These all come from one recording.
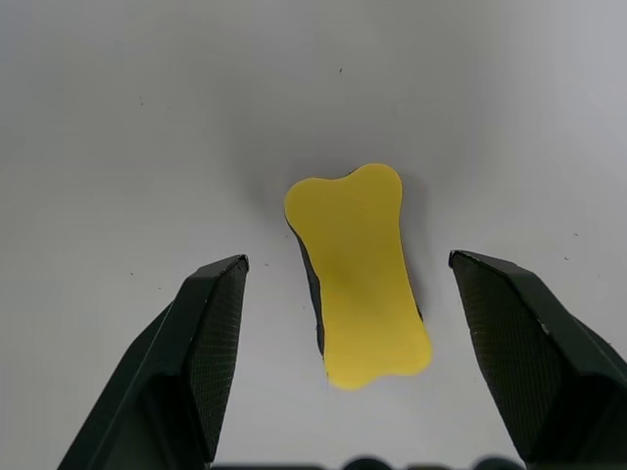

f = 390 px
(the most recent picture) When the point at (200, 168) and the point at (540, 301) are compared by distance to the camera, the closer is the point at (540, 301).
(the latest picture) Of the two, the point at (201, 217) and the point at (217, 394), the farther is the point at (201, 217).
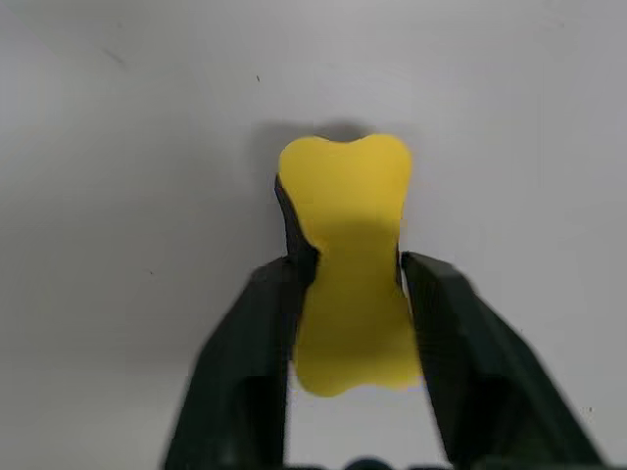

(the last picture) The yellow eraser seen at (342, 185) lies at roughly 10 cm from the camera.
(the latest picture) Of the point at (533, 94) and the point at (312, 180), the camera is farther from the point at (533, 94).
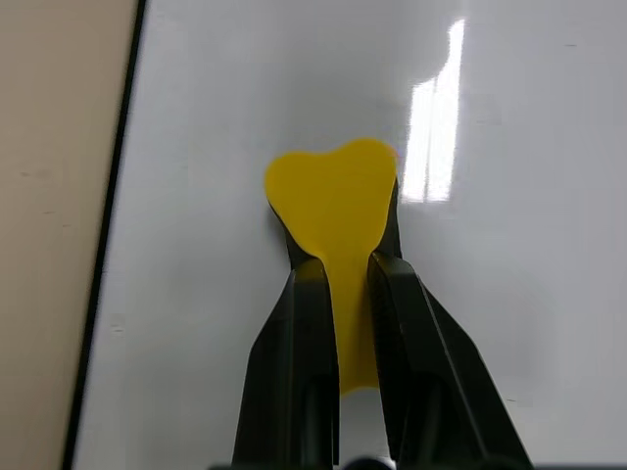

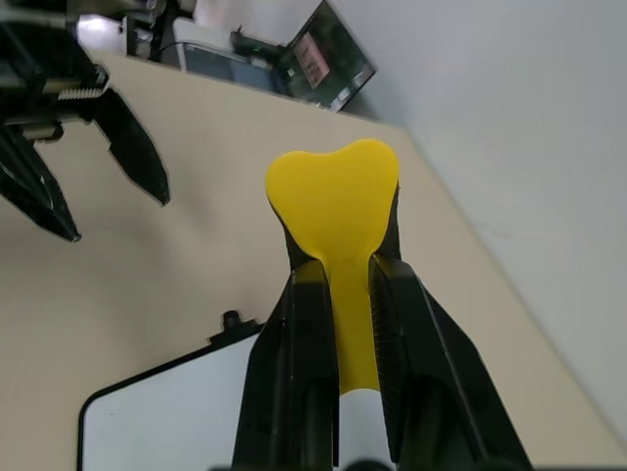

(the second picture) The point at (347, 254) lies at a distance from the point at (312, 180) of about 2 cm.
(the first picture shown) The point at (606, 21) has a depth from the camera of 12 cm.
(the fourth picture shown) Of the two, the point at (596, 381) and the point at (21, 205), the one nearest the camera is the point at (21, 205).
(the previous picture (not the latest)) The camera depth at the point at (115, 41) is 13 cm.
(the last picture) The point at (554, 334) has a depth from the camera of 52 cm.
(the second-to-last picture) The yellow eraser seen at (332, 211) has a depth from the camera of 10 cm.
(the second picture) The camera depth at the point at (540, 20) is 13 cm.
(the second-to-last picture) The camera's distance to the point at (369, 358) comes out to 10 cm.
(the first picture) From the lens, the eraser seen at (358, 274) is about 12 cm away.
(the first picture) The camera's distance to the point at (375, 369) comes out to 12 cm.
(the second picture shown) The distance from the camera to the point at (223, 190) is 12 cm.
